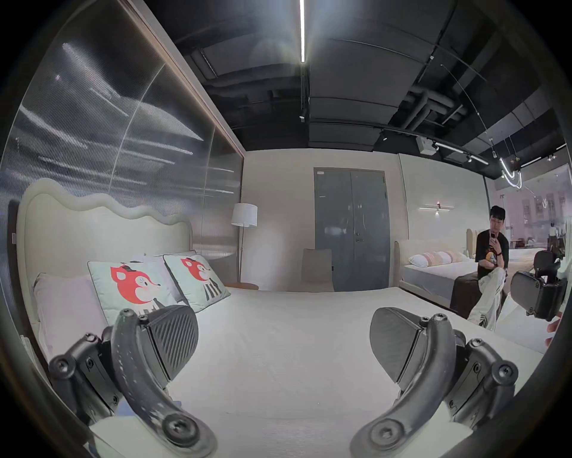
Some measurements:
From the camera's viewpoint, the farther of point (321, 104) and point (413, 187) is point (413, 187).
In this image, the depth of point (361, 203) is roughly 290 cm.
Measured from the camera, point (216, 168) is 215 cm away.
